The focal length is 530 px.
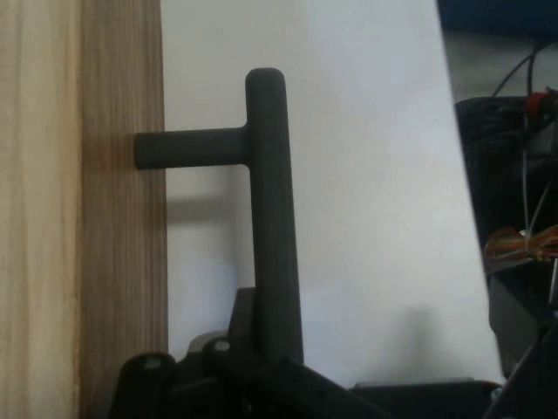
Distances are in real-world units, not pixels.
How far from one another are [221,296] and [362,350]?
0.231ft

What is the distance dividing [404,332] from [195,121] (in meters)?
0.14

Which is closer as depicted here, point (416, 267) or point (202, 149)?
point (202, 149)

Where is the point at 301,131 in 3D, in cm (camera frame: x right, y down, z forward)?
(1.1, -3.9, 26.7)

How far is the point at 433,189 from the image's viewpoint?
0.26 metres

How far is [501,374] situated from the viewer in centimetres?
24.1

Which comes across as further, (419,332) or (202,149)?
(419,332)

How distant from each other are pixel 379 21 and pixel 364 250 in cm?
12.2

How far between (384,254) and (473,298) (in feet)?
0.15

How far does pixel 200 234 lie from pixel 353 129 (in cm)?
9.3

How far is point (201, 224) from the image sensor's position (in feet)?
0.84

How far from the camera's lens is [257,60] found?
27.5cm

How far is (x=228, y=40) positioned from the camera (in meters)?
0.28

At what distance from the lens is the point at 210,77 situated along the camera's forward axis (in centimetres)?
27.3

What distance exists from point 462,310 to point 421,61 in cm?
12.7

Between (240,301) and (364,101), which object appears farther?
(364,101)

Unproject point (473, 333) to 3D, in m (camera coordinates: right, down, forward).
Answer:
(0.090, 0.058, 0.246)

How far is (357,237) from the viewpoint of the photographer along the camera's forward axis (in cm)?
25.6

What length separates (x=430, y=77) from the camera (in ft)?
0.90

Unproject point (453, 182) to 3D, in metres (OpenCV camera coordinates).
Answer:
(0.086, -0.013, 0.261)

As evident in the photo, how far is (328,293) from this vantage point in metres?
0.25
